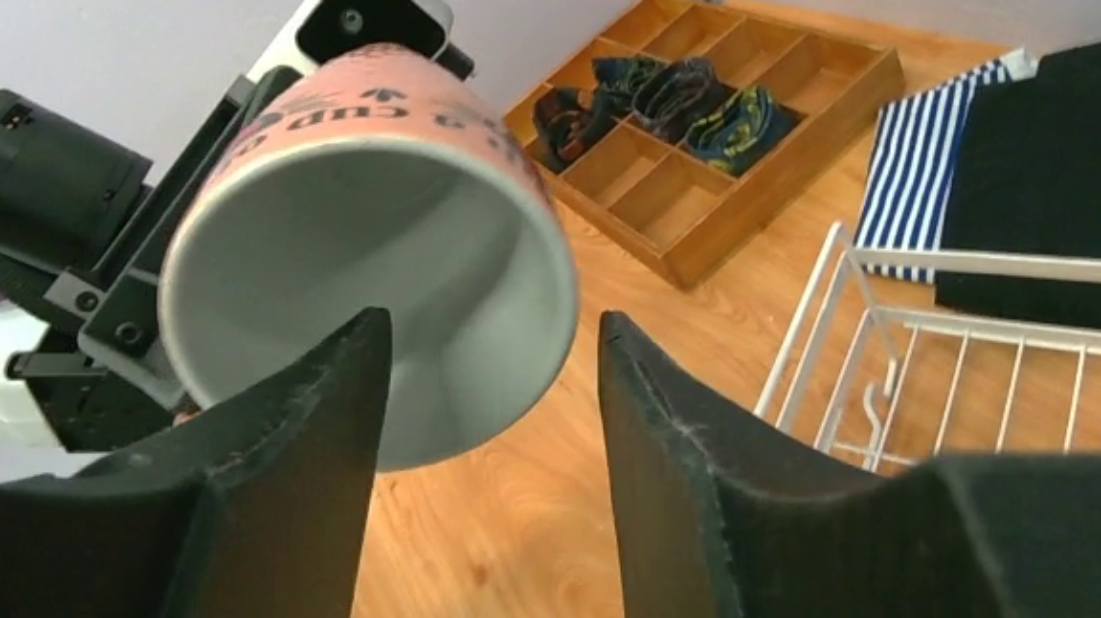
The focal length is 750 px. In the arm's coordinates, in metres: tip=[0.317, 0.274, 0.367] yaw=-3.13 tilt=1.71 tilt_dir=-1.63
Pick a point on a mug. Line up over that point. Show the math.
Mug: at (380, 188)
Going straight down, the gripper lands at: (492, 328)
Offset right in the picture ≈ -0.014 m
Offset up in the picture ≈ 0.024 m
Picture right, in the arm's axes = (cos(yaw), sin(yaw)) = (cos(-3.13), sin(-3.13)) = (-1.000, -0.012)
Picture up, in the arm's axes = (-sin(yaw), cos(yaw)) = (0.012, -1.000)
Move = offset right × picture right + offset up × picture up = -0.014 × (-1.000, -0.012) + 0.024 × (0.012, -1.000) = (0.014, -0.024) m
New position = tip + move = (0.317, 0.274) + (0.014, -0.024) = (0.331, 0.250) m
Length of the move = √(0.014² + (-0.024)²) = 0.028 m
Lined up before moving (within 0.02 m)? 0.028 ≥ 0.02, so no
